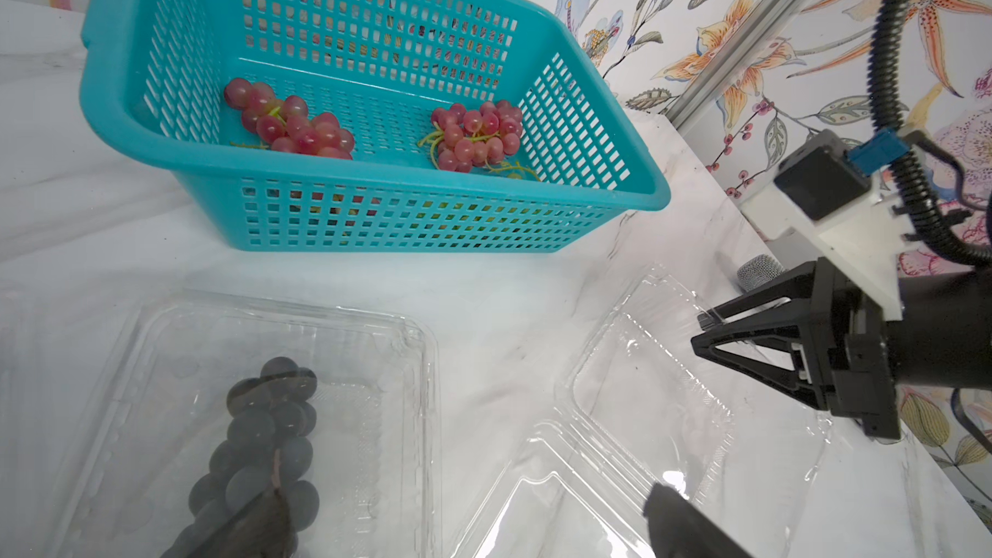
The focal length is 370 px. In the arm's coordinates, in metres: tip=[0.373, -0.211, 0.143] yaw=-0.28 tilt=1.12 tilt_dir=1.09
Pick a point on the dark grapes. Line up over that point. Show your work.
Dark grapes: at (273, 435)
Where the gripper would land: (375, 543)
Gap right in the picture ≈ -0.058 m
Gap up in the picture ≈ 0.035 m
Picture right, in the arm's axes = (cos(yaw), sin(yaw)) = (cos(-0.28), sin(-0.28)) = (0.961, -0.276)
Picture up, in the arm's axes = (-sin(yaw), cos(yaw)) = (0.276, 0.961)
Move = gap right × picture right + gap up × picture up = -0.058 × (0.961, -0.276) + 0.035 × (0.276, 0.961) = (-0.046, 0.050) m
Target = tip + move = (0.373, -0.211) + (-0.046, 0.050) = (0.327, -0.161) m
Distance to move = √((-0.046)² + 0.050²) = 0.068 m
Lined up already (within 0.02 m)? 0.068 ≥ 0.02, so no
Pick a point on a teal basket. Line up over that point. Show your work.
Teal basket: at (403, 218)
Where the gripper would land: (375, 543)
Gap right in the picture ≈ -0.016 m, ignoring height (the point only appears right of the landing spot because of the viewpoint)
Gap up in the picture ≈ 0.164 m
Picture right, in the arm's axes = (cos(yaw), sin(yaw)) = (cos(-0.28), sin(-0.28)) = (0.961, -0.276)
Picture up, in the arm's axes = (-sin(yaw), cos(yaw)) = (0.276, 0.961)
Move = gap right × picture right + gap up × picture up = -0.016 × (0.961, -0.276) + 0.164 × (0.276, 0.961) = (0.030, 0.162) m
Target = tip + move = (0.373, -0.211) + (0.030, 0.162) = (0.403, -0.049) m
Distance to move = √(0.030² + 0.162²) = 0.165 m
Lined up already (within 0.02 m)? 0.165 ≥ 0.02, so no
